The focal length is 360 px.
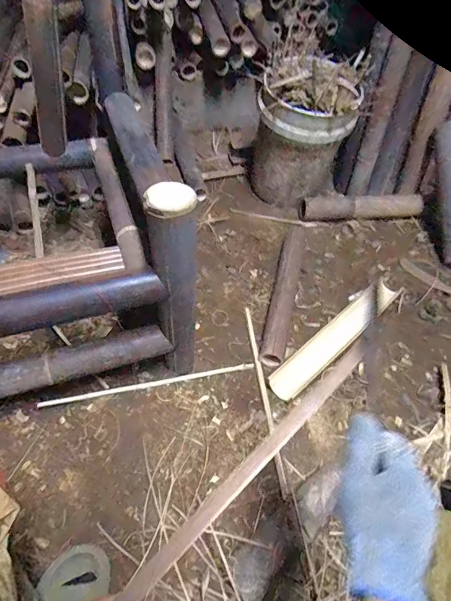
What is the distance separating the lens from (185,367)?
2.786 ft

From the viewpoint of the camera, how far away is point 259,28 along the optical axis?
1.38 meters

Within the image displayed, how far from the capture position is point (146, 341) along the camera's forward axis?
0.73 m

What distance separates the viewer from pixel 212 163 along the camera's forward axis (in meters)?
1.42

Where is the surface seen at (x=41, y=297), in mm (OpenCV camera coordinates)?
(-281, -5, 548)

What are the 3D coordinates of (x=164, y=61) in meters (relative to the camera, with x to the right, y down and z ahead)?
(-0.229, -0.897, 1.343)

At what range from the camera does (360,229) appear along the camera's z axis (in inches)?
48.59

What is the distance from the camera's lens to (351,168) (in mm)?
1247

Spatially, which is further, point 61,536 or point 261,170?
point 261,170

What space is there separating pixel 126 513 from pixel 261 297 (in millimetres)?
619

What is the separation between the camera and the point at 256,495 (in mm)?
683

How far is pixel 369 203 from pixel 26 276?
1.12 m

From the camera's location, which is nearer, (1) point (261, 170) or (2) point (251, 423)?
(2) point (251, 423)

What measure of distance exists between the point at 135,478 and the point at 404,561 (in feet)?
1.73

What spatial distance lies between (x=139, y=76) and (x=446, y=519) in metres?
1.54

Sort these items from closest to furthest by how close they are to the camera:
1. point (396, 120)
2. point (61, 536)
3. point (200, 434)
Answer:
point (61, 536) < point (200, 434) < point (396, 120)

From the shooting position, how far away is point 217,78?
147.6cm

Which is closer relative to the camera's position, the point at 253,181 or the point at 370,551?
the point at 370,551

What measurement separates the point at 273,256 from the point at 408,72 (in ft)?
2.19

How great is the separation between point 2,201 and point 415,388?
1.33 meters

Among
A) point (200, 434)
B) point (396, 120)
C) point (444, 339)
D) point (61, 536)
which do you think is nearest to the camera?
point (61, 536)

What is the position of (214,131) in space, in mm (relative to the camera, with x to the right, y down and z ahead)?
(-48, -714, 1513)

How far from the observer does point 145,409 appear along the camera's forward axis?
2.546ft
